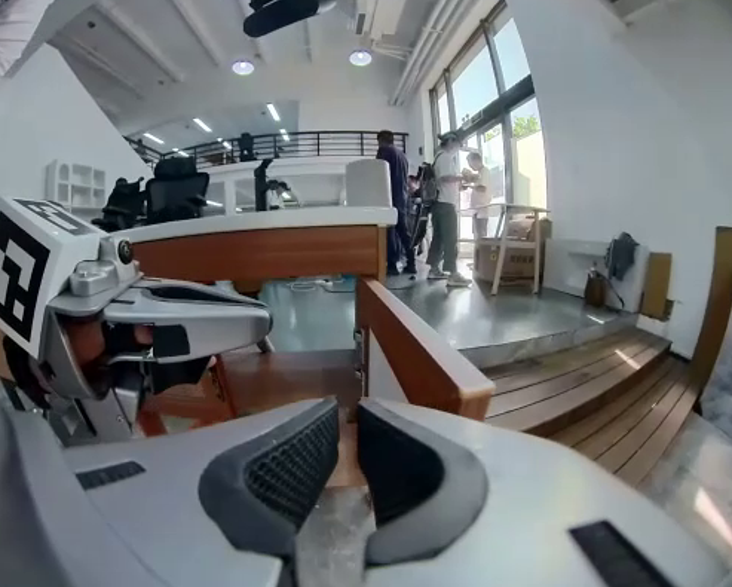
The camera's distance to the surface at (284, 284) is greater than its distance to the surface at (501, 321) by 4.1 ft.
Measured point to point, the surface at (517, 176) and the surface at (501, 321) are 10.9 ft apart.
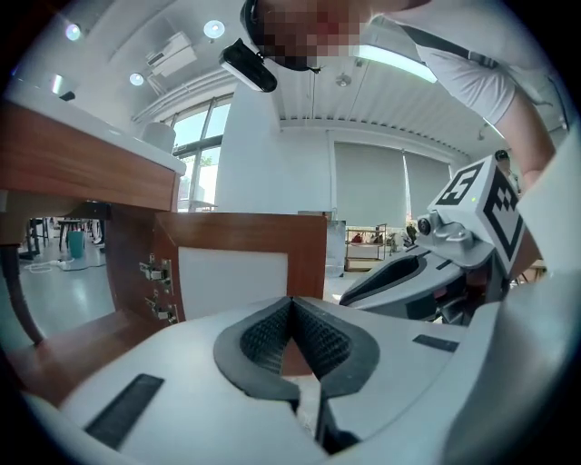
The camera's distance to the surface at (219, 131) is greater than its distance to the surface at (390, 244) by 2.4 ft.
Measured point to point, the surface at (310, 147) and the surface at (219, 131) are 9.5 ft apart.
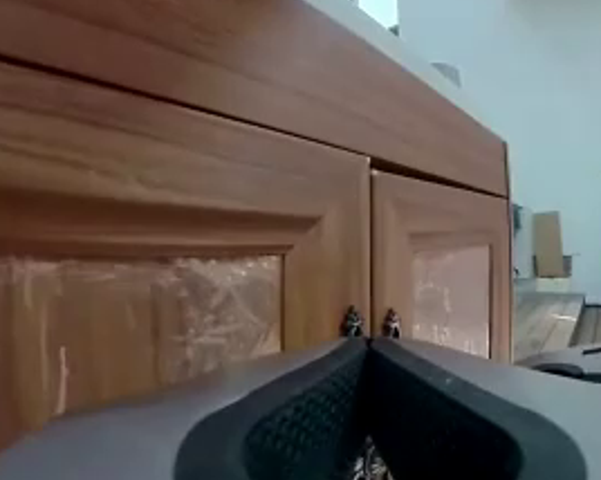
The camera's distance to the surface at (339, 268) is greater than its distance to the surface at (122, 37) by 0.3 ft.
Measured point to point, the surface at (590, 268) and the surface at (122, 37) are 10.7 ft apart.
